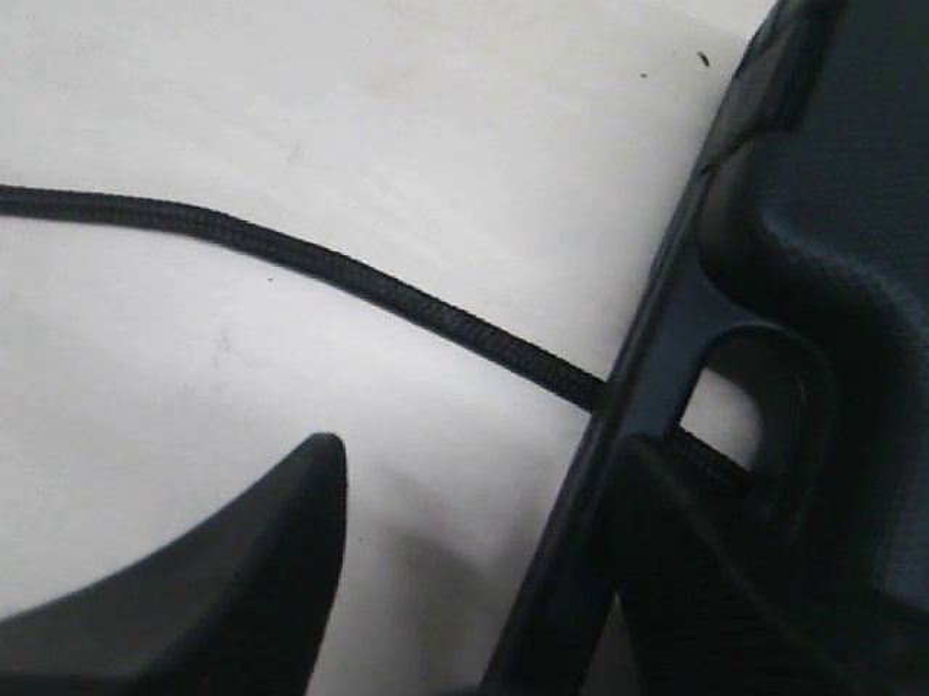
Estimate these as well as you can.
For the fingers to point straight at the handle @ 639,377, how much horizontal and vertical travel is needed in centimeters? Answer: Right by 3.2 centimeters / up by 1.6 centimeters.
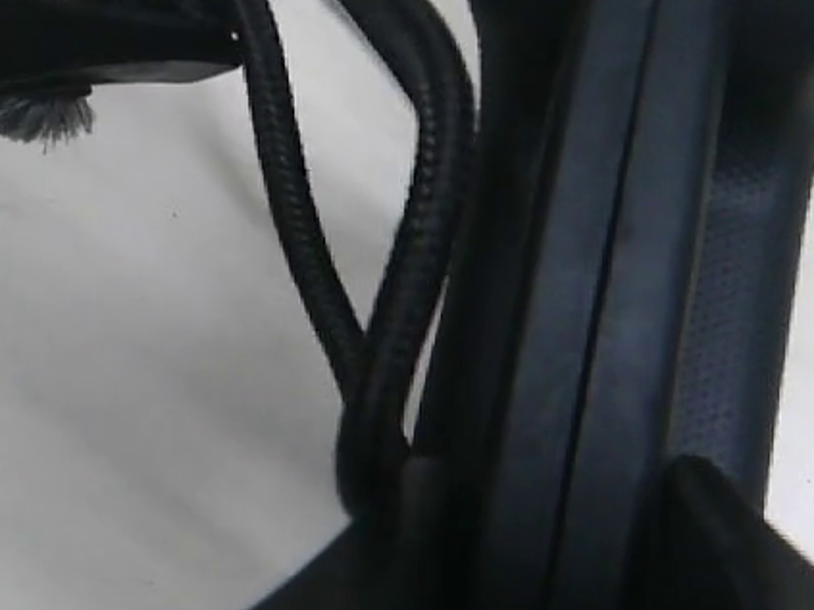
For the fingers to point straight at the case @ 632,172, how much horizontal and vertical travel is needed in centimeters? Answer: Right by 1.0 centimeters / up by 5.0 centimeters.
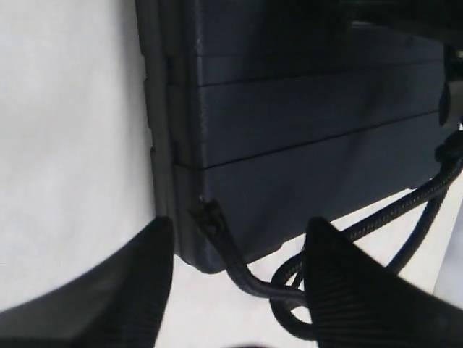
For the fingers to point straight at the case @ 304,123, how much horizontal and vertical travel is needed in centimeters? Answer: Right by 4.0 centimeters / up by 2.3 centimeters.
